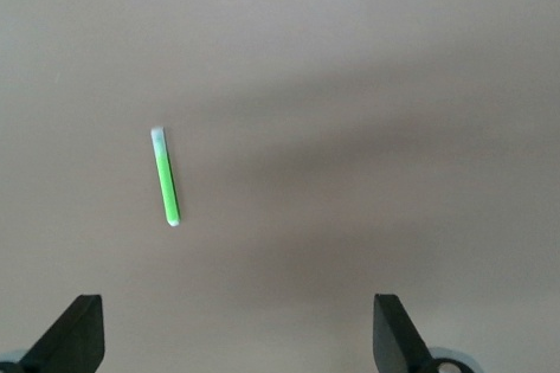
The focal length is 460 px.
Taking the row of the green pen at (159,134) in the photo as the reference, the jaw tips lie below it.
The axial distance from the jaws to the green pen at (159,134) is 0.420 metres.
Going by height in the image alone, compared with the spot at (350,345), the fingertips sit higher.
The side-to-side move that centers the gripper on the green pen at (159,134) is 0.129 metres left.
